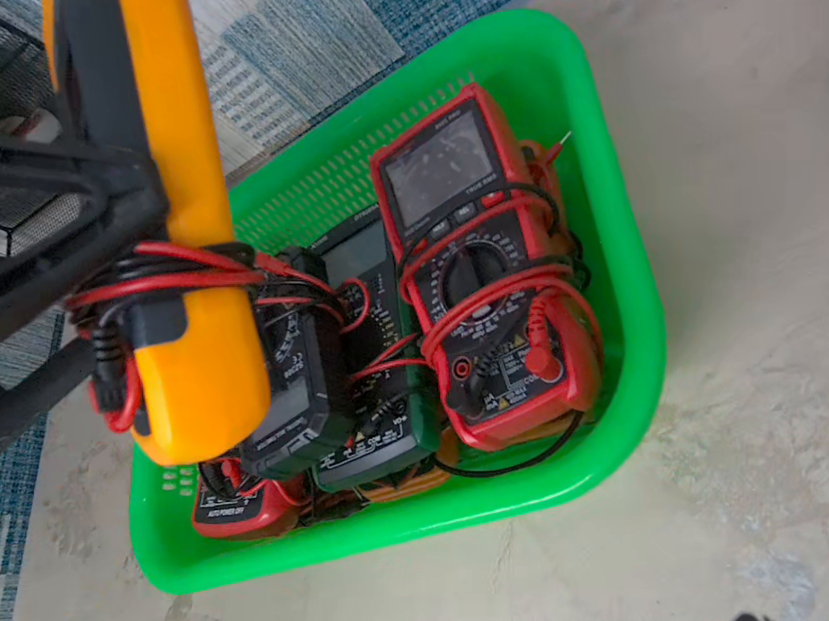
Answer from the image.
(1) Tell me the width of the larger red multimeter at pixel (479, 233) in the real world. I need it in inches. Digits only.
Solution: 3.9
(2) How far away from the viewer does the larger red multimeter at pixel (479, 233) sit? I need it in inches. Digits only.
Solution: 10.7
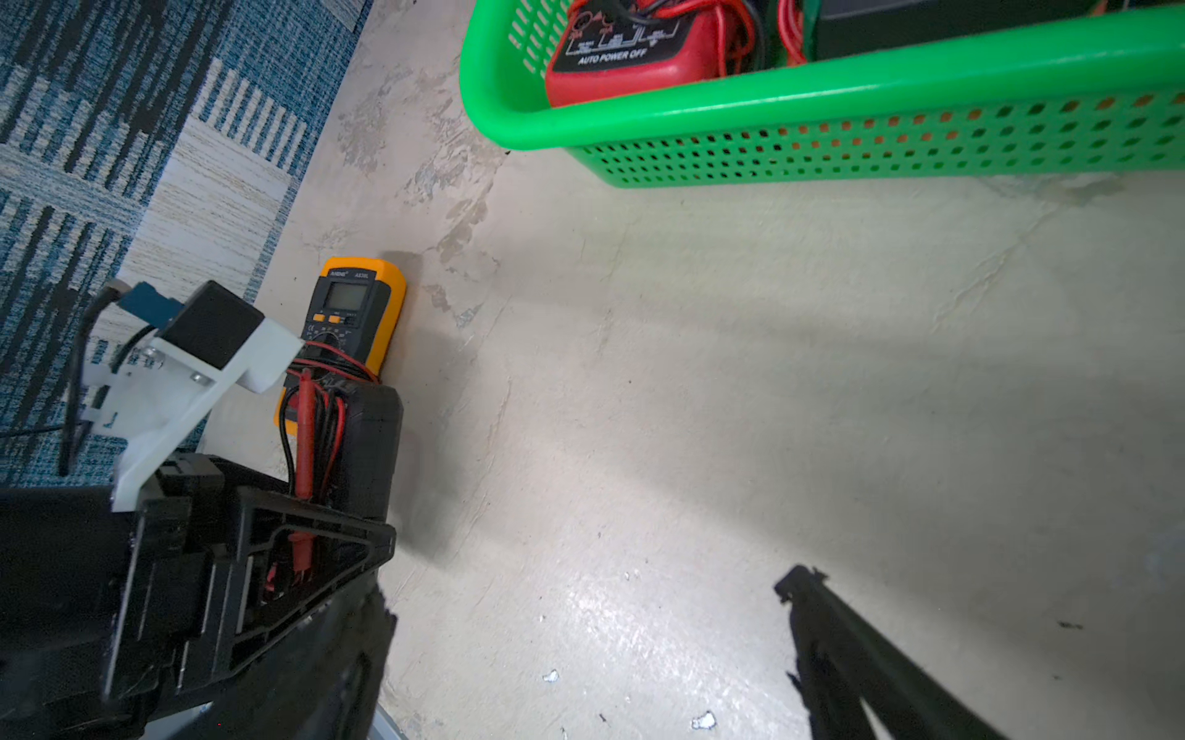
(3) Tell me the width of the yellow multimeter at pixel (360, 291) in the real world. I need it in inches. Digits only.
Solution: 3.0
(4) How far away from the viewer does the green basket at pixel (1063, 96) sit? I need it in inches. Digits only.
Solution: 4.1
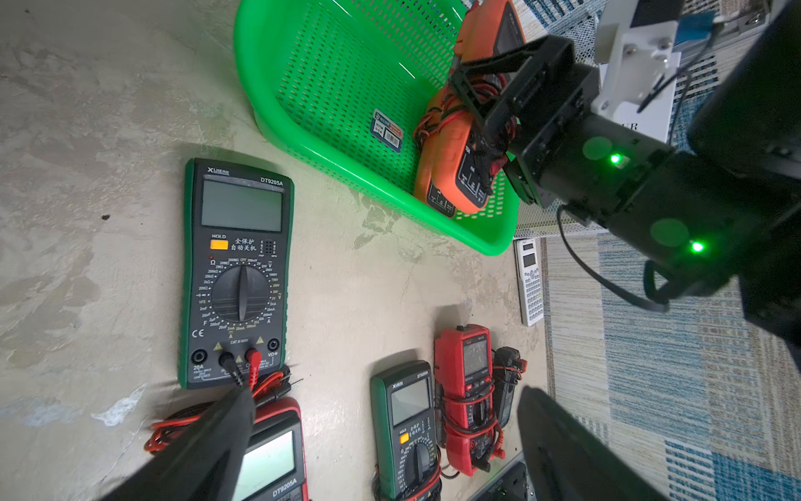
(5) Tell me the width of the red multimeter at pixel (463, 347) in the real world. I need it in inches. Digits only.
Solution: 2.7
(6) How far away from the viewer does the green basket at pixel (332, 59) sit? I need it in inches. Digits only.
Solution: 12.7
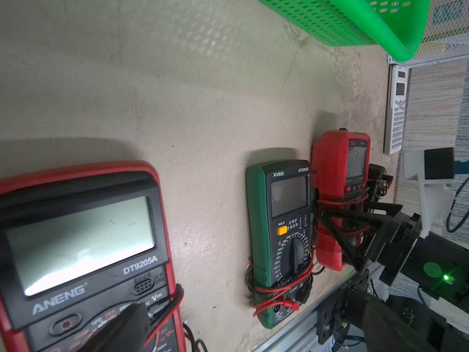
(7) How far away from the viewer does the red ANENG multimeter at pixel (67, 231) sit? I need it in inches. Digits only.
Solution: 4.5
